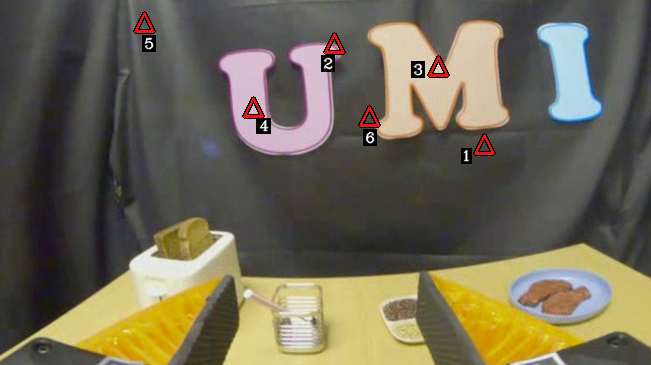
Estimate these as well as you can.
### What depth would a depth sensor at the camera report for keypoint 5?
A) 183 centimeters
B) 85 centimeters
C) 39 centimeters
B

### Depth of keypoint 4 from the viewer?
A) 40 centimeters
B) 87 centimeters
B

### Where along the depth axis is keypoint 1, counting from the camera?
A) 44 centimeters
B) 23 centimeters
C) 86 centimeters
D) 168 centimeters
C

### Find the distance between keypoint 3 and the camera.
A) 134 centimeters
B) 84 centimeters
B

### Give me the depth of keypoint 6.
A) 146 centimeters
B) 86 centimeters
B

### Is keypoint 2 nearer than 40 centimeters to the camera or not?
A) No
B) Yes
A

